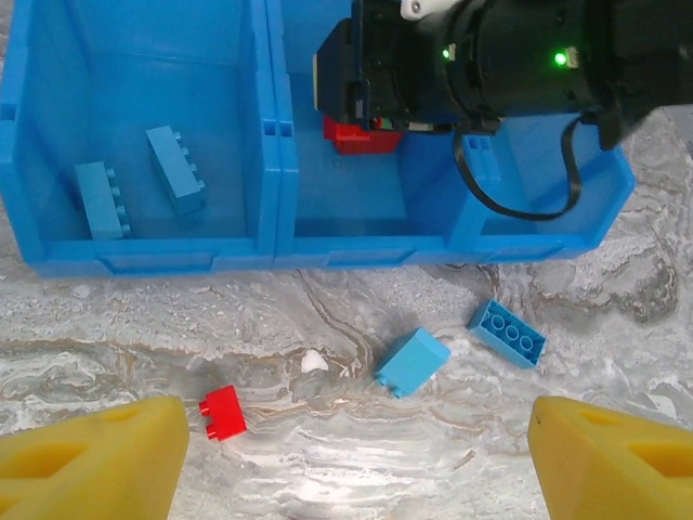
Comparing the blue bin at (x=102, y=70) with the long blue brick at (x=184, y=186), the fingertips are nearer to the long blue brick.
Only counting the approach direction, the short blue brick at (x=494, y=324) is forward of the fingertip plane by 255 millimetres.
The side-to-side move that centers the gripper on the short blue brick at (x=494, y=324) is 125 millimetres right.
